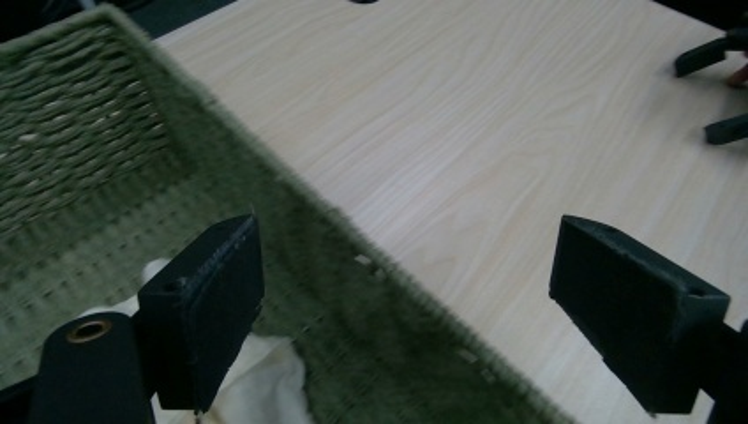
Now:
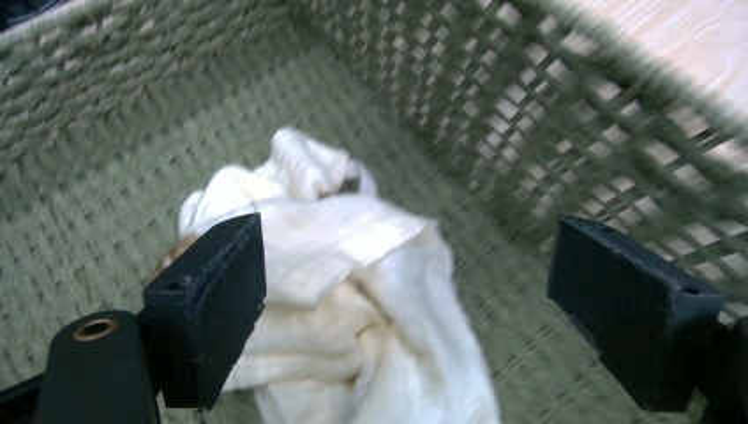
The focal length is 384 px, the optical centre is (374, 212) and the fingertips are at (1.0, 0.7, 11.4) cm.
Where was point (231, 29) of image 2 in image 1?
[114, 161]
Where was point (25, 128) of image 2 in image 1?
out of view
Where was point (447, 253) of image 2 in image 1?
[299, 367]
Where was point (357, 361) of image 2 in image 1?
out of view
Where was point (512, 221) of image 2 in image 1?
[355, 331]
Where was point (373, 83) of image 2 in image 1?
[241, 210]
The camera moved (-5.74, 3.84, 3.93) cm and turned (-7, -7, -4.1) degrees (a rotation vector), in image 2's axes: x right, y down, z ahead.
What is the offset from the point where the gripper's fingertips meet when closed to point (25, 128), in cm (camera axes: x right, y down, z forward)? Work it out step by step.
Match in image 1: out of view, so can't triangulate
Estimated depth ~ 22.2 cm
Right of the camera ~ -20.4 cm
Down from the camera ~ -4.9 cm
Offset = (right, down, depth) - fingertips = (-20.4, -4.9, 22.2) - (1.0, 0.7, 11.4) = (-21.4, -5.6, 10.8) cm
Between the fingers? no
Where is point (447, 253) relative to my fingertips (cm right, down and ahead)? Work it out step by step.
Match in image 1: (299, 367)
Lens distortion: small
Corrected for the turn = (299, 367) rotated by (7, 7, 4.1) degrees = (340, 309)
Shift in x = 340 - 447 = -107 px
Pixels from centre = 340 - 374 = -34 px
Depth = (focal length * move right - pixels from centre * move ahead) / shift = (384 * (-5.74) - (-34) * 3.93) / (-107) = (-2204.16 - (-133.62)) / (-107) = -2070.54 / (-107) = 19.4 cm
Right of the camera = (x - centre x) * depth / focal length = (447 - 374) * 19.4 / 384 = 3.7 cm
Down from the camera = (y - centre y) * depth / focal length = (253 - 212) * 19.4 / 384 = 2.1 cm
Offset = (right, down, depth) - fingertips = (3.7, 2.1, 19.4) - (1.0, 0.7, 11.4) = (2.7, 1.4, 8.0) cm
Between the fingers? no
